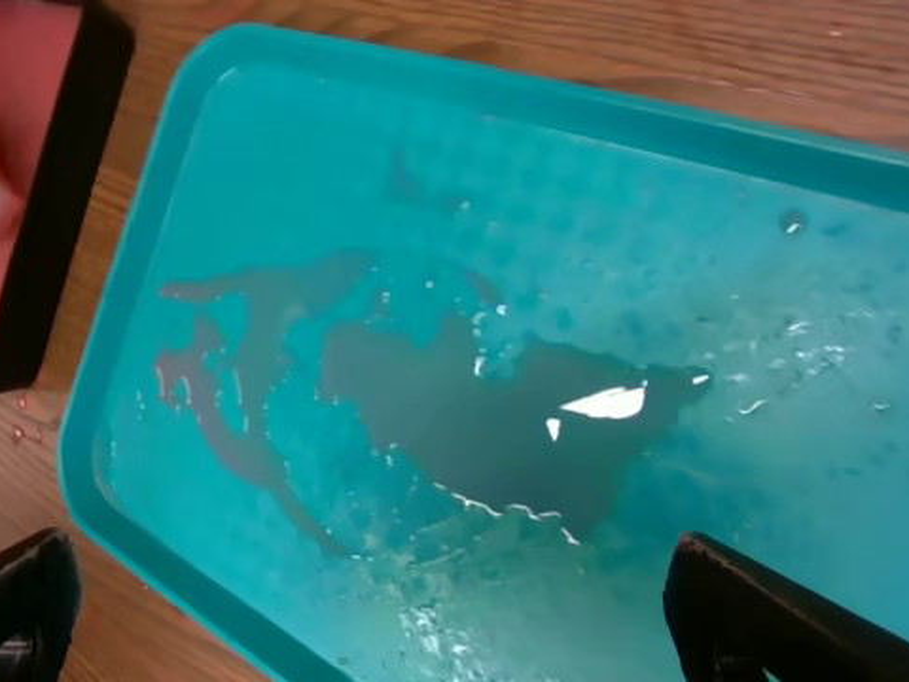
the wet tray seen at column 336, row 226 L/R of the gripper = Left.
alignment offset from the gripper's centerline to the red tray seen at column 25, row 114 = 24cm to the left / 4cm up.
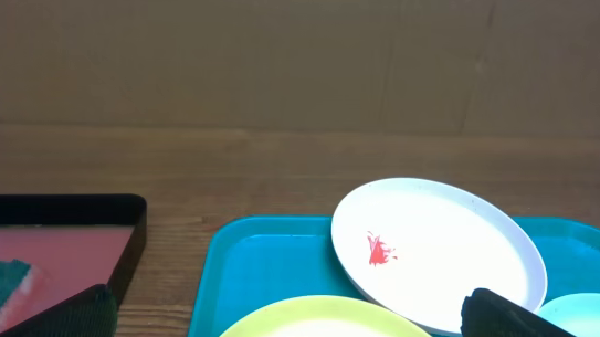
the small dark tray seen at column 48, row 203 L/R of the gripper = Left.
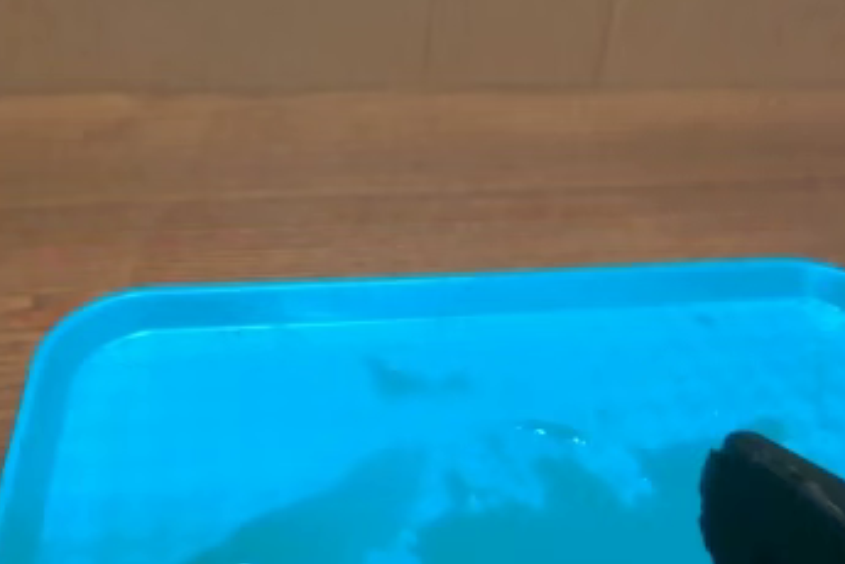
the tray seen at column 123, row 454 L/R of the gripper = Left.
